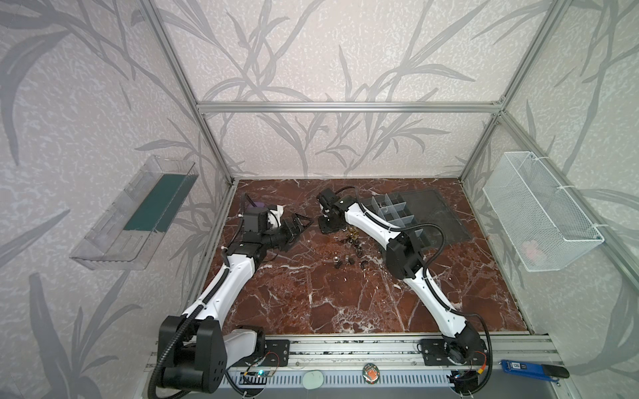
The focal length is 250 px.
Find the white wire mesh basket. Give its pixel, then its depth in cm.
(545, 236), 77.6 cm
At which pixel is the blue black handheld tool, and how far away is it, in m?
(546, 372), 0.743 m
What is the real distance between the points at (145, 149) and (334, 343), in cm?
83.7
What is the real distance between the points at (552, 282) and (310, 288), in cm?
78.5
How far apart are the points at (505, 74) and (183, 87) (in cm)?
117.0
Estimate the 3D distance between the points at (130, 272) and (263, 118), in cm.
69.7
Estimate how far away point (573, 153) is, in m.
0.71
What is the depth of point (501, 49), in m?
0.83
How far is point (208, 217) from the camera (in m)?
1.09
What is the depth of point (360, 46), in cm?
82.9
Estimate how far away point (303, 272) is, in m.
0.93
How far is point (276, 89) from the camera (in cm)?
93.2
